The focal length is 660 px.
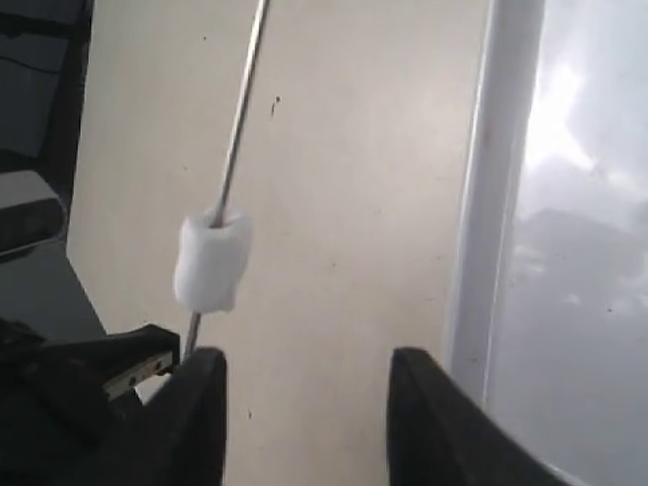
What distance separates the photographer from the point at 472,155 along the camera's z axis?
24.9 cm

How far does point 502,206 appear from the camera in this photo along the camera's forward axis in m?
0.24

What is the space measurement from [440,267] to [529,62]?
0.09 metres

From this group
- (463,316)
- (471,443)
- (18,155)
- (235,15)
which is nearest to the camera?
(471,443)

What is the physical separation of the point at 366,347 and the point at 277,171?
0.14m

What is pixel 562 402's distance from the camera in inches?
8.72

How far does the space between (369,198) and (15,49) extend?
5.634ft

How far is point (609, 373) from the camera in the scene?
0.679 feet

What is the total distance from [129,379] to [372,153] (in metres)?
0.15

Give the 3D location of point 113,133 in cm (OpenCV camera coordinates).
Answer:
(-24.3, -12.6, 75.7)

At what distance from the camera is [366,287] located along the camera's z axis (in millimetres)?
318

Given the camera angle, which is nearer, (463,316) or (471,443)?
(471,443)

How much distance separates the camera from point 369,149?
12.59 inches

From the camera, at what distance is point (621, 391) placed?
8.01 inches

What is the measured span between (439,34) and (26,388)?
20.7cm

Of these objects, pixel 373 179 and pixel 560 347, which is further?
pixel 373 179

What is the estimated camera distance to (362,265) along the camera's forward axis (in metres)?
0.32

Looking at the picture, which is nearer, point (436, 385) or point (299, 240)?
point (436, 385)

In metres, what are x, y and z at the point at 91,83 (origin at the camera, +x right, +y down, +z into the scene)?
(-0.307, -0.210, 0.866)

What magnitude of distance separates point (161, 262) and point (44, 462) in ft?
1.32

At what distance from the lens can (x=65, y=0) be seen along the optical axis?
1.82 meters

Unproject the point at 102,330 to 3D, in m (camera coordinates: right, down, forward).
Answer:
(-0.259, 0.103, 0.777)

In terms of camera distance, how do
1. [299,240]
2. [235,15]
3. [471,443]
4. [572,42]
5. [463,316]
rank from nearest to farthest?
[471,443]
[572,42]
[463,316]
[299,240]
[235,15]
